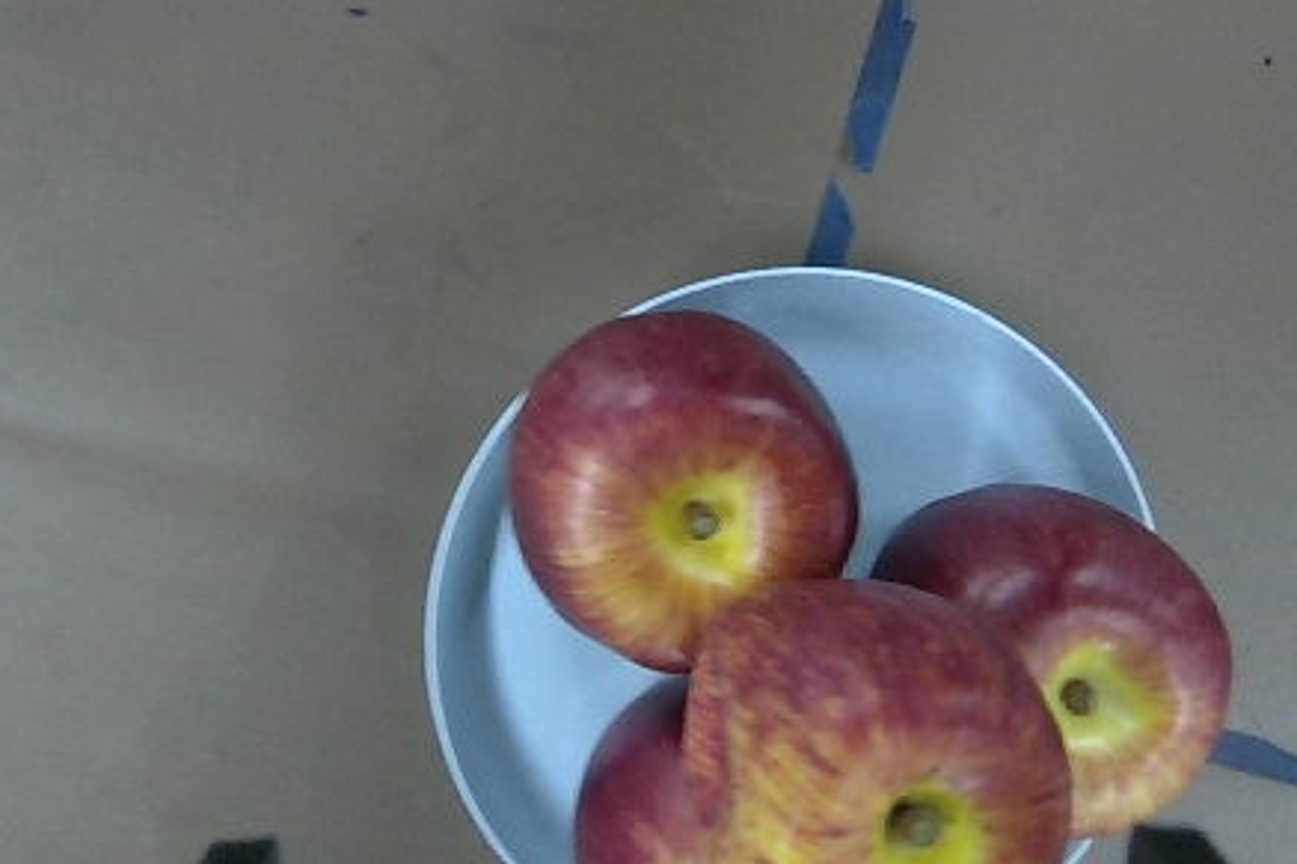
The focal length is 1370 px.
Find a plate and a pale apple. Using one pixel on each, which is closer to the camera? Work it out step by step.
Plate: pixel (948, 399), depth ≈ 34.4 cm
Pale apple: pixel (874, 746), depth ≈ 22.3 cm
Compare the depths: 22.3 < 34.4
Closer: pale apple
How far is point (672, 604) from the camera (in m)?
0.280
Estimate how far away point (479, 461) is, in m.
0.331
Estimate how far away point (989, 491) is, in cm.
31.2
